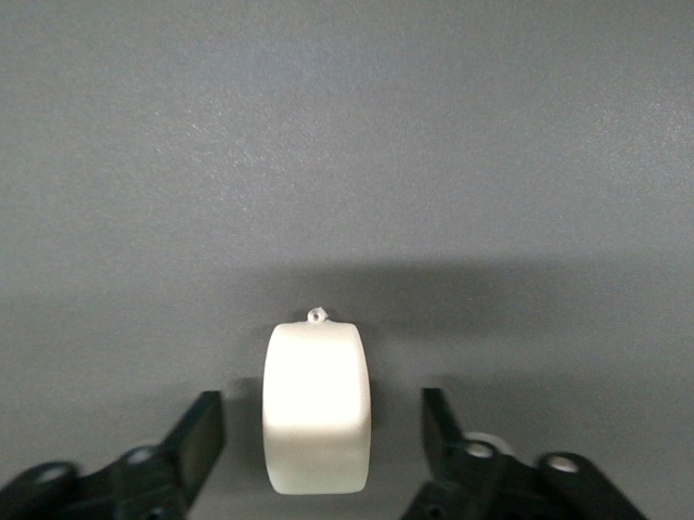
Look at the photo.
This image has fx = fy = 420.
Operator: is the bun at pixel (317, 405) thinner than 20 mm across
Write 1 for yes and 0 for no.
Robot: 0
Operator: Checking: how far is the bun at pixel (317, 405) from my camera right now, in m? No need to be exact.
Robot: Roughly 0.13 m
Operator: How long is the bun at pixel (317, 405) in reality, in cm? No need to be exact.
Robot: Roughly 6 cm
